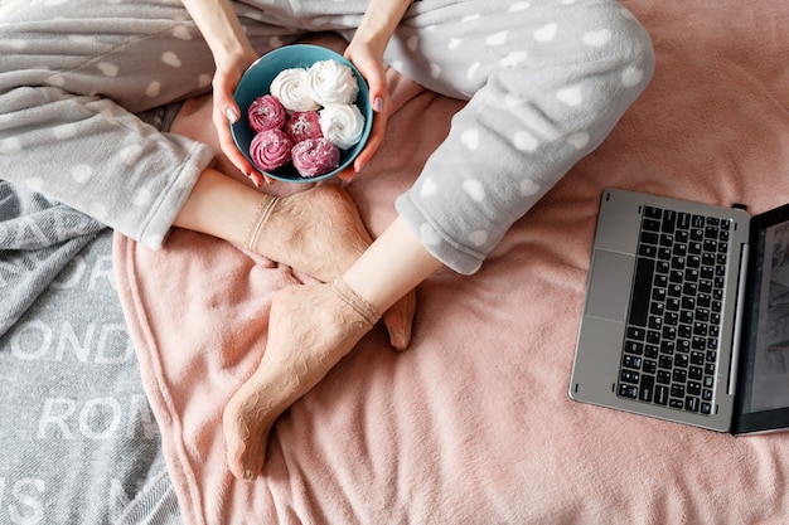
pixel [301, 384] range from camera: 1.46 m
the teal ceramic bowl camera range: 1.52 m
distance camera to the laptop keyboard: 1.50 m
